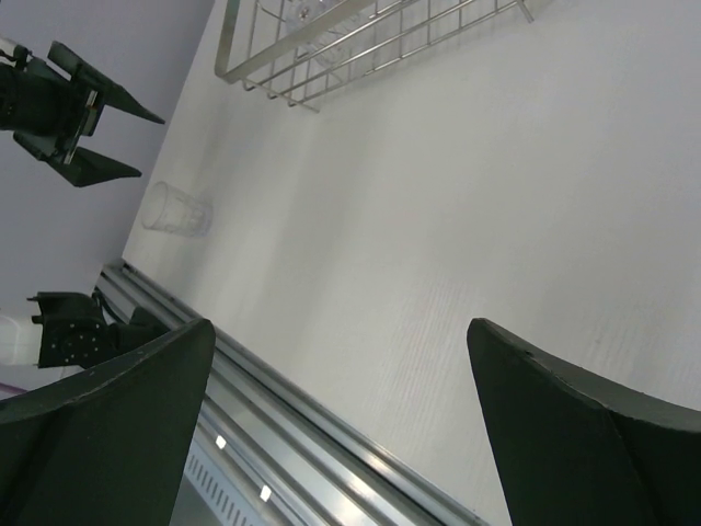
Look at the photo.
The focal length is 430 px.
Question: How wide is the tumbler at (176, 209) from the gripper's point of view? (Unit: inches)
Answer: That'd be about 2.2 inches.

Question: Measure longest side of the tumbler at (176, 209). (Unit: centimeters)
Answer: I'd say 8.0 centimeters.

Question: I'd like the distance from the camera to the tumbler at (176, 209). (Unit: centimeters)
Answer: Looks like 55.0 centimeters.

